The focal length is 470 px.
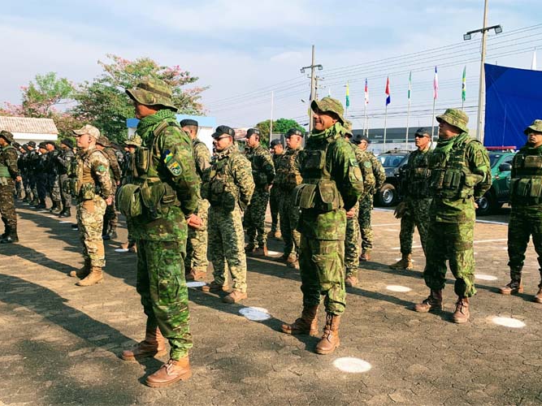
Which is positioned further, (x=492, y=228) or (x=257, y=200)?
(x=492, y=228)

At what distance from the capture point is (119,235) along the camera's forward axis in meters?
9.03

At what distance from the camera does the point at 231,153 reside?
5.20 metres

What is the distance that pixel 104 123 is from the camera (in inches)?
1542

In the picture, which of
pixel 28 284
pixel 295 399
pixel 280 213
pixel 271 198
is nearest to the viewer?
pixel 295 399

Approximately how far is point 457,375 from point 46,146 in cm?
1229

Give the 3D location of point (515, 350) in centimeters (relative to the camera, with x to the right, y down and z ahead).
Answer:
(192, 116, 378)

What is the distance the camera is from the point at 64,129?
4663 cm

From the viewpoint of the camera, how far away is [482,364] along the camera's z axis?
351 centimetres

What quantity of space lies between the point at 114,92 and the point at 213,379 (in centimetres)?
3917

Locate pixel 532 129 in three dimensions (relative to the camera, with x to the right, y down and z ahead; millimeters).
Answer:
(2804, -790, 5172)

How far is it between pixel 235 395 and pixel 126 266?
155 inches

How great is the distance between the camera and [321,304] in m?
4.94

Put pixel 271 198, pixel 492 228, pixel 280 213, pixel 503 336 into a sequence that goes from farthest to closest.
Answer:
pixel 492 228, pixel 271 198, pixel 280 213, pixel 503 336

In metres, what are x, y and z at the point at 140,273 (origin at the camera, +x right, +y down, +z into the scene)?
(-0.92, 0.50, 3.30)

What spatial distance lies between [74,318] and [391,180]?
497 inches

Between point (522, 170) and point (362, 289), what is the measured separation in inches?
86.7

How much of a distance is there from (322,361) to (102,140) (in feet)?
18.8

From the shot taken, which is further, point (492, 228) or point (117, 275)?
point (492, 228)

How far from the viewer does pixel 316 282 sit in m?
3.86

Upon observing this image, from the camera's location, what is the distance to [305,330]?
4.01m

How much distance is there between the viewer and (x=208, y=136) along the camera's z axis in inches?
1126
